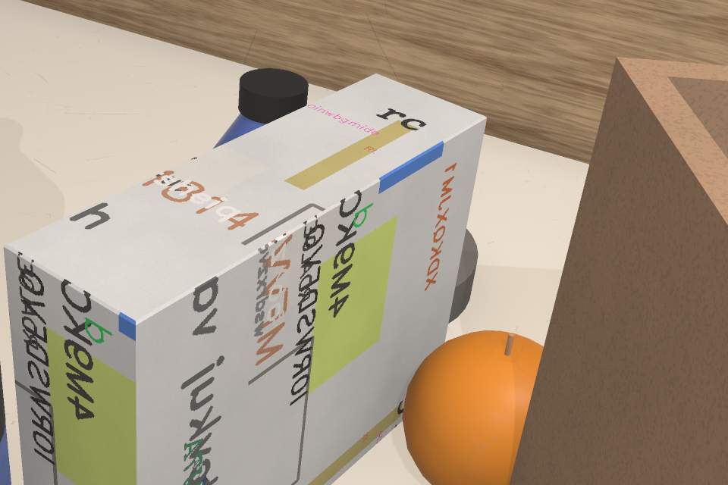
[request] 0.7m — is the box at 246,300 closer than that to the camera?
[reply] Yes.
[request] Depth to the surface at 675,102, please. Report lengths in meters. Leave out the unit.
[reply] 0.301
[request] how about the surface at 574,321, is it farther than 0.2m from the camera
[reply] Yes.
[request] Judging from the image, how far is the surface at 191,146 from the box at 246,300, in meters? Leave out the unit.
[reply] 0.381
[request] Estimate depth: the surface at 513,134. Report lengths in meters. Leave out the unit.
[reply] 0.766
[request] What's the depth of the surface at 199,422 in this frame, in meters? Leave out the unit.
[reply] 0.353
